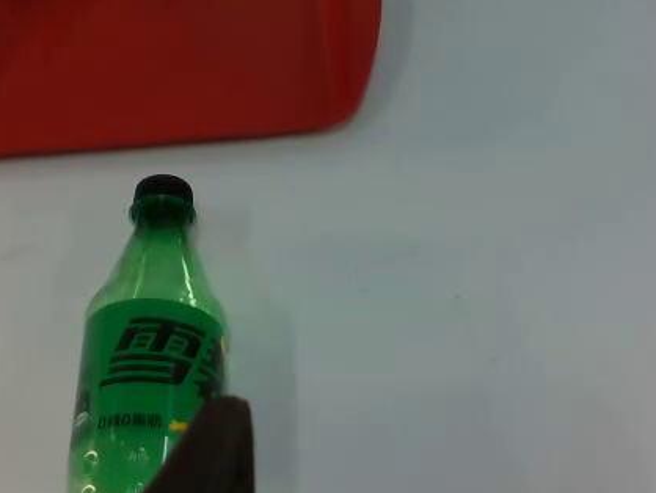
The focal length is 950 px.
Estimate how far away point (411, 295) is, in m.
0.458
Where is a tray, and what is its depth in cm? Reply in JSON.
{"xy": [217, 8], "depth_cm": 59.7}
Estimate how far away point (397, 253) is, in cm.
47.4
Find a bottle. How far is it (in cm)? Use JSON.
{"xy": [154, 346], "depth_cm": 37.8}
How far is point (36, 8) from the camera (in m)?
0.605
